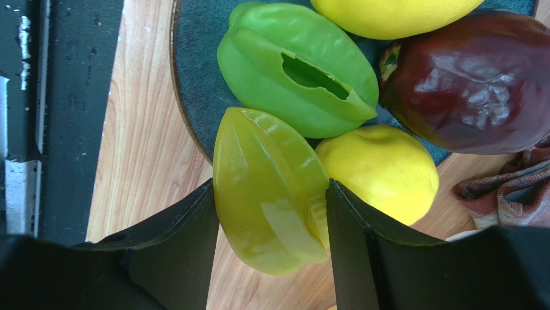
Q1. To come at the dark red round fruit near (478, 84) from its side facing the gripper, should you approach it from its left or right, in the camera's view?
A1. Left.

Q2. From the wrist camera's view, if the gripper slides left, is it moving toward or away from the dark red round fruit near (478, 84)?
A2. Away from.

